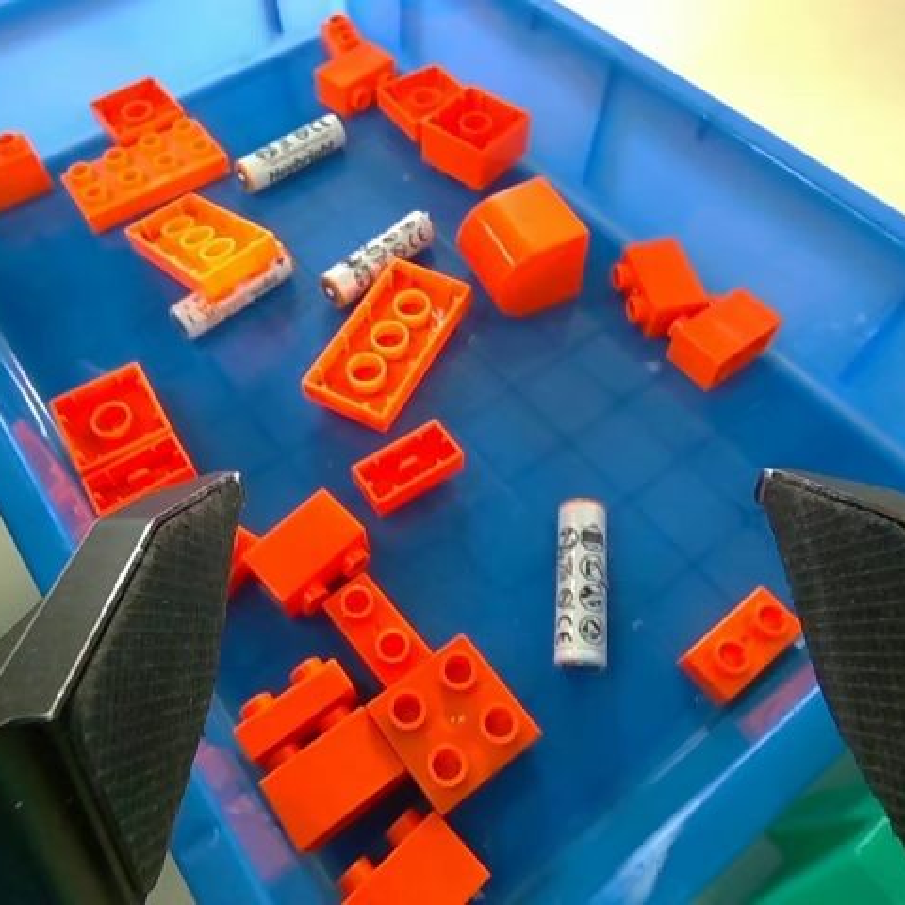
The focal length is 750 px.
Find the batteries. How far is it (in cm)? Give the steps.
Position in the image: (585, 581)
Opposite edges: (580, 498), (580, 666)
Size in pixels = 666 - 498 = 168 px
Actual size: about 4.5 cm
Depth = focal length * actual size / size in pixels = 750 * 4.5 / 168 = 20.1 cm
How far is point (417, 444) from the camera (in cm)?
21.4
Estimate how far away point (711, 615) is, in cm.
19.5
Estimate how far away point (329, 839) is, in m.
0.165
